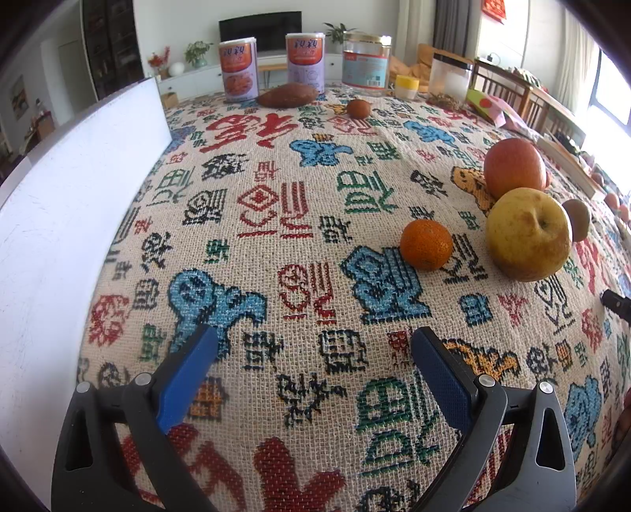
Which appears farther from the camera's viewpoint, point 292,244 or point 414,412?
point 292,244

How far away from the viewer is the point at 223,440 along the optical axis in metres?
0.08

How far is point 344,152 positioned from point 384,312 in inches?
6.42

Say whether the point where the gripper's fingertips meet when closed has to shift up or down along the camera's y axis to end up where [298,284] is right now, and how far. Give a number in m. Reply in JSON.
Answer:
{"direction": "up", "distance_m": 0.022}

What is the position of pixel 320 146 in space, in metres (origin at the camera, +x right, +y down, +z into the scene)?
(0.008, -0.113, 0.223)

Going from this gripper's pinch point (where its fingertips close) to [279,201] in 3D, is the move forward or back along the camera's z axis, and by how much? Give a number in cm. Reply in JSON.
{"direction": "forward", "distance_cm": 4.1}

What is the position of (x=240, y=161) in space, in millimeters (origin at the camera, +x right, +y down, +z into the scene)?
(-67, -93, 208)

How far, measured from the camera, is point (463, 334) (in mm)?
109

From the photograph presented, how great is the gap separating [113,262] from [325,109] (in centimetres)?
31.6

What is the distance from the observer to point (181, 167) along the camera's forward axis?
0.21m

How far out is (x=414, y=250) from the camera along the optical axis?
0.412 ft

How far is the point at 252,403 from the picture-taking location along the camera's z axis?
0.09m

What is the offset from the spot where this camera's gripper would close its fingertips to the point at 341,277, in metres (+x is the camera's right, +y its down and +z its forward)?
(0.016, -0.026, 0.002)

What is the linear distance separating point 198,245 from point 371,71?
0.40 metres

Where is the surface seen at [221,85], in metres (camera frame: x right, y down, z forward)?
(-0.951, -1.834, 1.924)

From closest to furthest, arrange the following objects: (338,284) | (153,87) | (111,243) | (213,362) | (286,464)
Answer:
(286,464), (213,362), (338,284), (111,243), (153,87)

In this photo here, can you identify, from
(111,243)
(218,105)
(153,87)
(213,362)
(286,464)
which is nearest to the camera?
(286,464)

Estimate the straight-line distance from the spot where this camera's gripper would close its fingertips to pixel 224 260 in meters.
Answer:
0.06

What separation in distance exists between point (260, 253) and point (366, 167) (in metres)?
0.12

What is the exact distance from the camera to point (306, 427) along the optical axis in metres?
0.09

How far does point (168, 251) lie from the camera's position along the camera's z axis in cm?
14.4

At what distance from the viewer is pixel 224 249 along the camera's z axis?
0.474 ft

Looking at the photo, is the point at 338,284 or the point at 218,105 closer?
the point at 338,284

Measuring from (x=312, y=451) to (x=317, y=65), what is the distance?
1.473 ft

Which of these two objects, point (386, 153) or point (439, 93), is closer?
point (386, 153)

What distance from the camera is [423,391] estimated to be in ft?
0.31

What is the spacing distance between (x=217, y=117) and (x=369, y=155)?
0.782 ft
